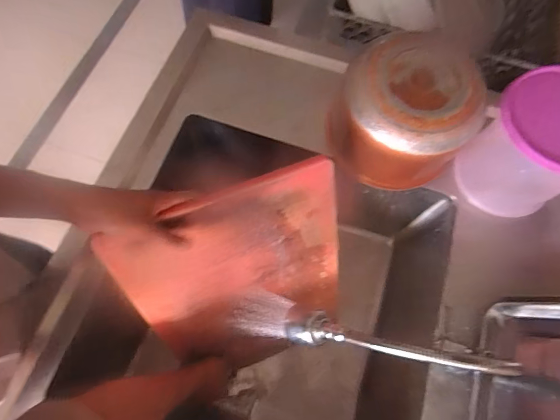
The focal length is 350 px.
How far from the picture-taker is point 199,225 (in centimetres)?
45.3

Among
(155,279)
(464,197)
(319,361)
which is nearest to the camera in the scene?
(155,279)

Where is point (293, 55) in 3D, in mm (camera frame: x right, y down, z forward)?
(25, -306, 687)

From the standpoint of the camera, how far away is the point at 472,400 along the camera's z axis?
48.6 cm

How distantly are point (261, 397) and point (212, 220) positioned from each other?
474 millimetres

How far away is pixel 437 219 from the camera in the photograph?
0.653m

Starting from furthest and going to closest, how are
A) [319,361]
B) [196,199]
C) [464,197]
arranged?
[319,361] > [464,197] > [196,199]

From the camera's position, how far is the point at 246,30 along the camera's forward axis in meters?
0.688

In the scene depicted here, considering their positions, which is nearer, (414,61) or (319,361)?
(414,61)

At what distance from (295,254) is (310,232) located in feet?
0.147

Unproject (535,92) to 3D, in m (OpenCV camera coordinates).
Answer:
(0.334, -0.154, 0.461)

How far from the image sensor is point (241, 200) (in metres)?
0.455

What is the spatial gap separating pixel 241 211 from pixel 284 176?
0.073 meters

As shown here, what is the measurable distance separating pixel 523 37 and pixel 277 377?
3.209 feet

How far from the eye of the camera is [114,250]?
43.9cm

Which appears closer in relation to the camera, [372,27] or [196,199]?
[196,199]

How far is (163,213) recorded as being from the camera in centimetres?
42.7

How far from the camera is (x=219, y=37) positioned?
0.692 metres

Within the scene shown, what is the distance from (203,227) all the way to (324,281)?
0.911 feet

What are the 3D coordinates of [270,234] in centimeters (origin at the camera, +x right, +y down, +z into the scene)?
(-1.4, 3.6, 51.1)

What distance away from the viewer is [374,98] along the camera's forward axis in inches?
19.49

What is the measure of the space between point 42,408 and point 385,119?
525 millimetres

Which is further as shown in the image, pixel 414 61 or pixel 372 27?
pixel 372 27
